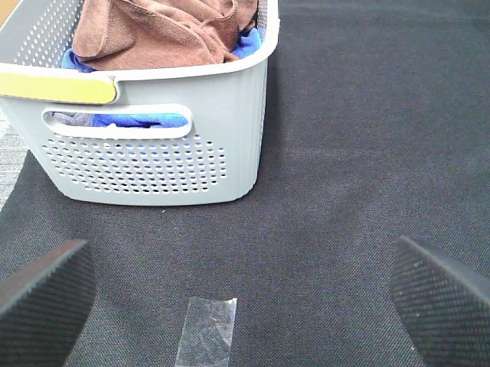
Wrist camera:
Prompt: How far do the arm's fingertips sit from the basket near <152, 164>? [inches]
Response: 10.1 in

